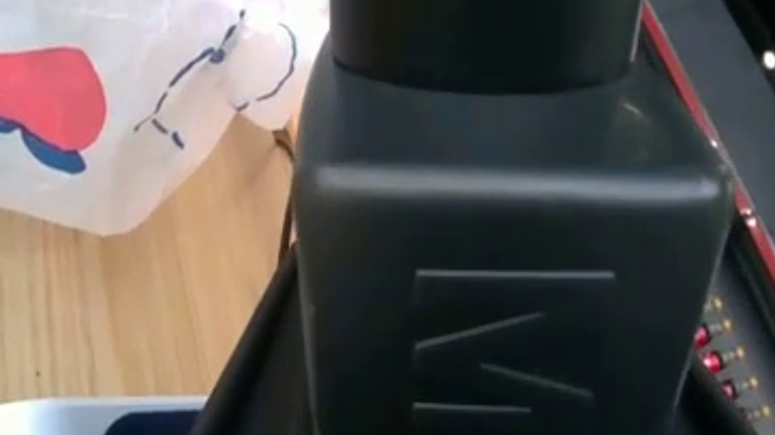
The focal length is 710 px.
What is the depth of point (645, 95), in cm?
6.3
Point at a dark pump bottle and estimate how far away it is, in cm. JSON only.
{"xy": [514, 189], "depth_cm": 5.2}
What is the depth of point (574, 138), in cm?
5.6
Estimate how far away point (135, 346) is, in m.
0.223
